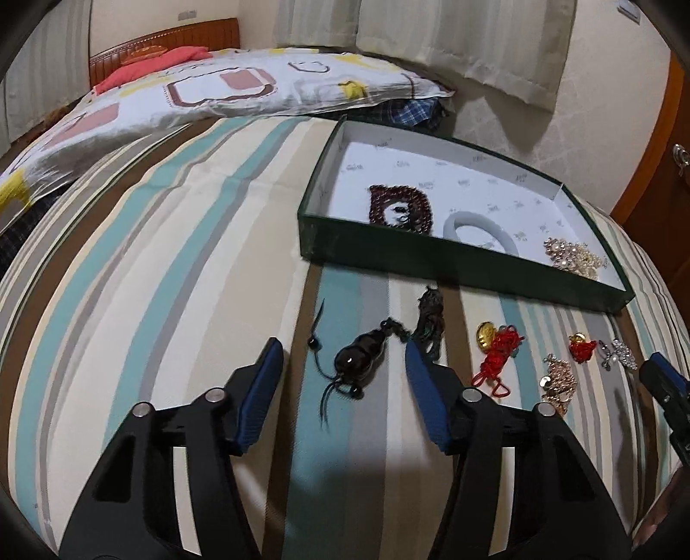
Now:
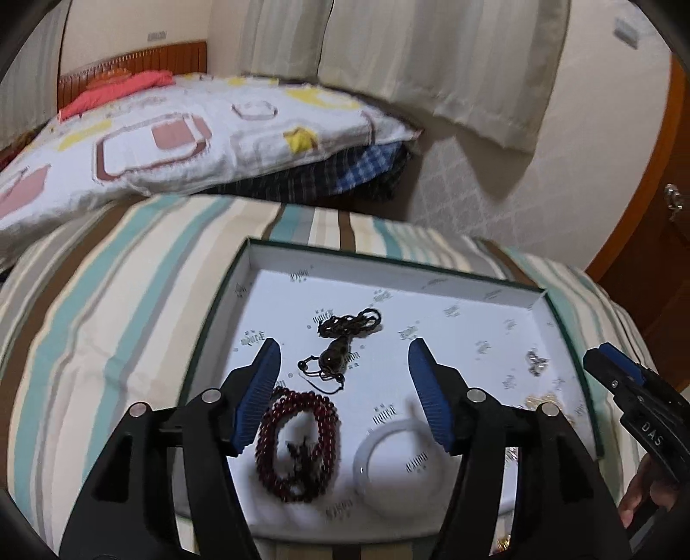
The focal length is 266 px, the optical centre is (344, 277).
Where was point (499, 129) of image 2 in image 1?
[522, 88]
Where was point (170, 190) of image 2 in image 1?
[247, 115]
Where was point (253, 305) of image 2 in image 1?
[351, 155]
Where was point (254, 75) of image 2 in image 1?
[294, 45]
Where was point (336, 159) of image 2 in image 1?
[382, 108]
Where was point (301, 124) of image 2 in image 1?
[352, 78]
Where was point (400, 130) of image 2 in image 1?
[436, 89]
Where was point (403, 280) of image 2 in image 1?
[455, 155]
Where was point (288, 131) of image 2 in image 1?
[342, 82]
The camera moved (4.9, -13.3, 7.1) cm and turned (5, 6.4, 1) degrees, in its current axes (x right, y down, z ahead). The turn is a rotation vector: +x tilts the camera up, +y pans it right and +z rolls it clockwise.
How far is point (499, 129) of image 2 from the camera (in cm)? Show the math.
Same point in image 1: (522, 88)
Lens distortion: too large to triangulate
Depth by eye: about 53.3 cm
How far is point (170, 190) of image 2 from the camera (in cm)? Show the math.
Same point in image 1: (247, 115)
Lens distortion: too large to triangulate
Depth by eye: about 36.9 cm
